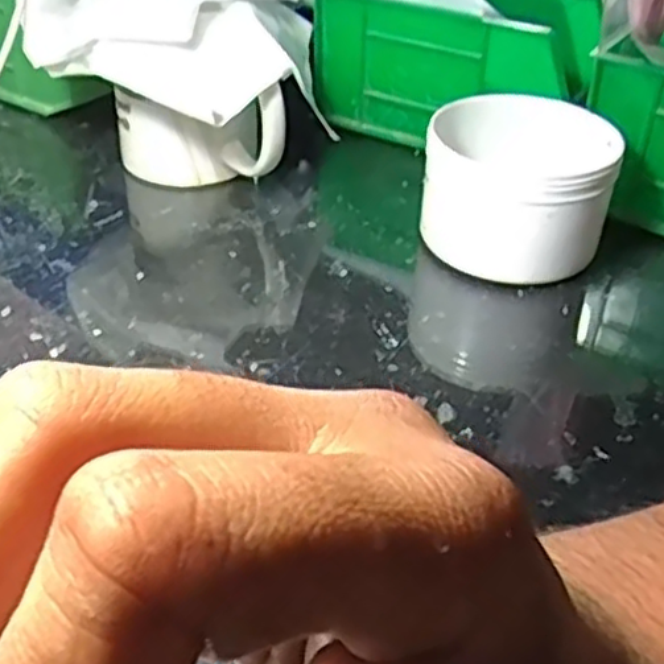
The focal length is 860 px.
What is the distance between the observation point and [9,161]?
502 mm

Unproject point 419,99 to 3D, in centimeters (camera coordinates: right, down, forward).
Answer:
(5.2, -14.0, 51.6)

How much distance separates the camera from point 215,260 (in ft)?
1.42

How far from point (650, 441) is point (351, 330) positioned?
13.1cm

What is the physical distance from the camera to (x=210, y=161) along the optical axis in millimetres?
476

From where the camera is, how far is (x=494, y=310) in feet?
1.31

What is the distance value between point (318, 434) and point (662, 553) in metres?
0.12

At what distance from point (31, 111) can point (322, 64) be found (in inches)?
7.53

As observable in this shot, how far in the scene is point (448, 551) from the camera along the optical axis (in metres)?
0.10

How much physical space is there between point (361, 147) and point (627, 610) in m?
0.40

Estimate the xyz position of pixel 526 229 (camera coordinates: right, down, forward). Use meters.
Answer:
(0.089, -0.047, 0.395)

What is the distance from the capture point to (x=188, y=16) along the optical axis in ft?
1.39

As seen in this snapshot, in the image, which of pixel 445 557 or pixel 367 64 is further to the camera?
pixel 367 64

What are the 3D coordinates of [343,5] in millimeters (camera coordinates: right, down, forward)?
(7, -193, 504)

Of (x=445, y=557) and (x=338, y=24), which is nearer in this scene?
(x=445, y=557)

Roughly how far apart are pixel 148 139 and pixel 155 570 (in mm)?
424

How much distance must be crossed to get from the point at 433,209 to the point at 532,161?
5.4cm

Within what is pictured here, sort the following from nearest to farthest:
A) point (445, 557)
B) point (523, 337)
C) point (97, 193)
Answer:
point (445, 557), point (523, 337), point (97, 193)

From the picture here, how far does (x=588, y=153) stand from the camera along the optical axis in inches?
16.65

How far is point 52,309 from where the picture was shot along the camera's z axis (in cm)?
39.2

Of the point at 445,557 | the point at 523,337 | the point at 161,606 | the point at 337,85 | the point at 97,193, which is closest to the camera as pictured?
the point at 161,606

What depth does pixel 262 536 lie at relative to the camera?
0.286 ft
